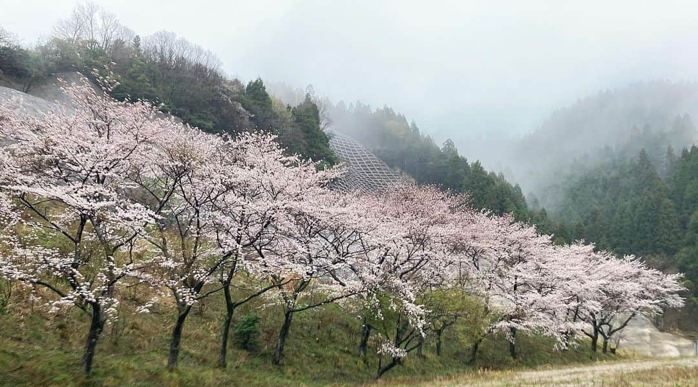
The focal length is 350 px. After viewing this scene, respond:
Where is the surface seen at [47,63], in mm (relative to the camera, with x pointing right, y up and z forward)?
(-33033, 14233, 38312)

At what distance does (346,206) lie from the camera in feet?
63.8

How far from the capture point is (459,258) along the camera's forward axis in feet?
71.8

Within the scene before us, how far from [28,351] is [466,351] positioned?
22.8 meters

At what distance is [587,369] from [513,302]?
6916 mm

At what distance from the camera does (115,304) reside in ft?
30.9

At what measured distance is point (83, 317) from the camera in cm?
1259

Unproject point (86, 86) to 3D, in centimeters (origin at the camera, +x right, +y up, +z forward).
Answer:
(-1002, 408, 1338)

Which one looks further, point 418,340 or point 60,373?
point 418,340

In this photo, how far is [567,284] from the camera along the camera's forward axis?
26.2m

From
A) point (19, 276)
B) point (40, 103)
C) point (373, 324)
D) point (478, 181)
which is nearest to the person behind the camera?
point (19, 276)

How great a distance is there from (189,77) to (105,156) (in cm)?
3822

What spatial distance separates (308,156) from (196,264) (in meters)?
36.2

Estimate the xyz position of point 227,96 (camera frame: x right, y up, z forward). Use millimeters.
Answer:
(-15678, 12476, 45000)

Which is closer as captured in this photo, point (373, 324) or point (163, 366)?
point (163, 366)

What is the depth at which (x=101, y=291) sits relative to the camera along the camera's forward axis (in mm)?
9781

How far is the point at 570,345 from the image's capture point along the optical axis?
96.7ft

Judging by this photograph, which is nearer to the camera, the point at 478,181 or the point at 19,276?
the point at 19,276

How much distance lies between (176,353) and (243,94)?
139 feet

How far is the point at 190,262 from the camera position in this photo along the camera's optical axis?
10.9 m

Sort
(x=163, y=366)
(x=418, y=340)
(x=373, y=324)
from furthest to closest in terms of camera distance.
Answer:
(x=418, y=340)
(x=373, y=324)
(x=163, y=366)

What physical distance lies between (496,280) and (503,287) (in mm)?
734

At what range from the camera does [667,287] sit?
1646 inches
